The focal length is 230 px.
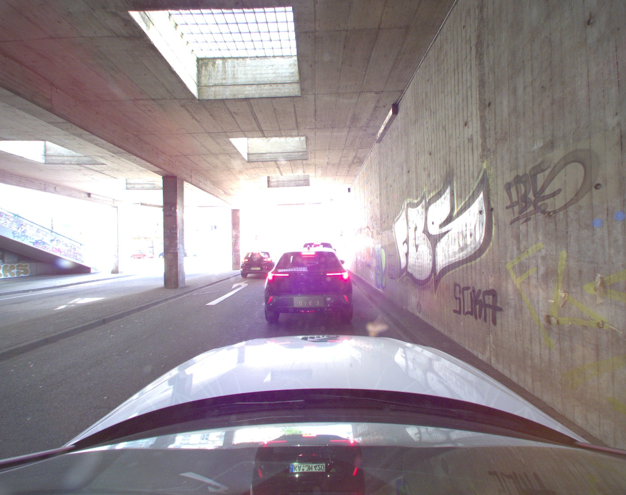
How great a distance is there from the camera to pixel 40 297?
8.05 m

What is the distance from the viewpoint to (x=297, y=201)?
16777 millimetres

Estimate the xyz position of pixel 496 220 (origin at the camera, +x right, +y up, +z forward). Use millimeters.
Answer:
(2025, 290, 2644)

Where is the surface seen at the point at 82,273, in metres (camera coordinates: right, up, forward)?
(-15.49, -1.79, 15.47)

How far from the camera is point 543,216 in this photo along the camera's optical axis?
6.93 ft

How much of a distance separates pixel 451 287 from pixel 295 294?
2.54 meters

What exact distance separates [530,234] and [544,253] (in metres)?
0.21

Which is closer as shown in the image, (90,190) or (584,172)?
(584,172)

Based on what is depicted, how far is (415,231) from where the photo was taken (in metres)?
4.82

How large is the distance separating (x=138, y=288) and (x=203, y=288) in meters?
2.58

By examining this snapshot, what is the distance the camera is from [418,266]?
15.3 ft

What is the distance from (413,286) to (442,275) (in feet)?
4.00

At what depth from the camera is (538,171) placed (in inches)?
84.0

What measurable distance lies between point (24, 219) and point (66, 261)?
3.05 metres

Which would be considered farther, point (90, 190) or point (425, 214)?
point (90, 190)

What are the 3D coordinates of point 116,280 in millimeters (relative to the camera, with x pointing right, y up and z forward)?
(-11273, -1887, 13146)

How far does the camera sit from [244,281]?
35.3 feet

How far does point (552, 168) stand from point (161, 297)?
8575mm

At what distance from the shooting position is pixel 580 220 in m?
1.82

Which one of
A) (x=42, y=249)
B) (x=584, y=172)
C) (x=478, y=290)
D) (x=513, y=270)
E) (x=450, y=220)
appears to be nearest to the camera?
(x=584, y=172)

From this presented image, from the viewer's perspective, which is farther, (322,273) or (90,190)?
(90,190)

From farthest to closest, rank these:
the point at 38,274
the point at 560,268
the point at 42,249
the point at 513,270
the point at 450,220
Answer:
the point at 38,274
the point at 42,249
the point at 450,220
the point at 513,270
the point at 560,268

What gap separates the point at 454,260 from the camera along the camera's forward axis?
3.49 metres
